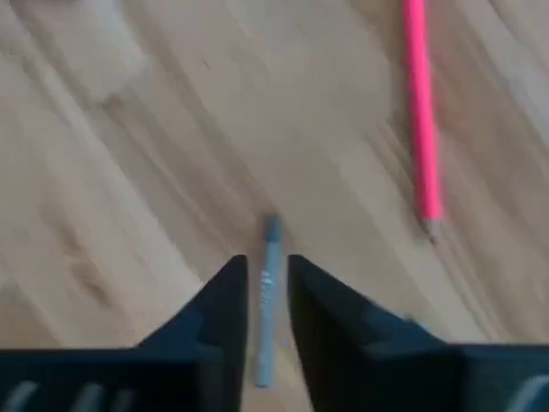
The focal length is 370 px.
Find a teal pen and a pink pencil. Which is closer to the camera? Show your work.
Teal pen: at (272, 236), depth ≈ 17.6 cm
Pink pencil: at (415, 24), depth ≈ 15.4 cm
Depths: 15.4 < 17.6
Closer: pink pencil
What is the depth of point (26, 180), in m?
0.196
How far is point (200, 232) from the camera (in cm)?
18.3
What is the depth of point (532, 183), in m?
0.155
